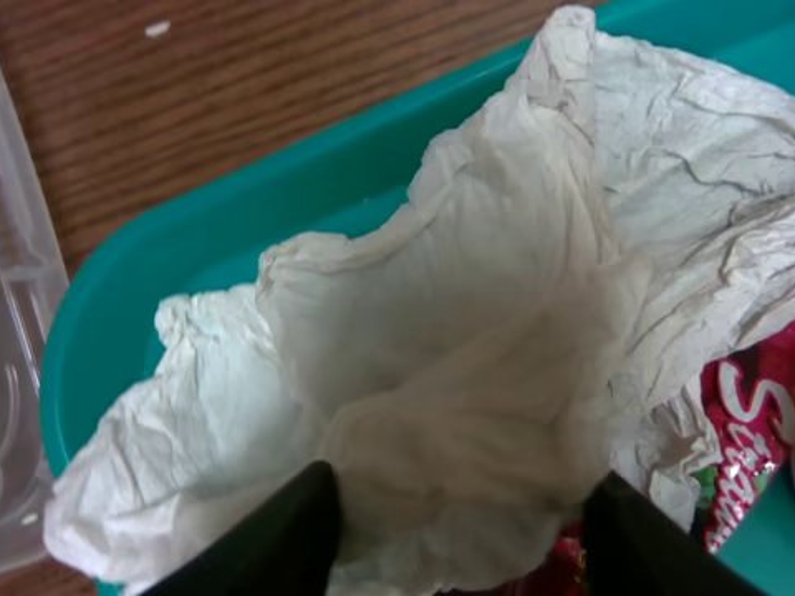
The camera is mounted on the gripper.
At which pixel can you see a teal tray, and how far away, in cm?
=> column 115, row 315, 13.0cm
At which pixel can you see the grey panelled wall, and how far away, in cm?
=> not in this picture
Give a pixel on a crumpled white napkin, and its distance along the optical axis in cm.
=> column 496, row 331, 8.8cm
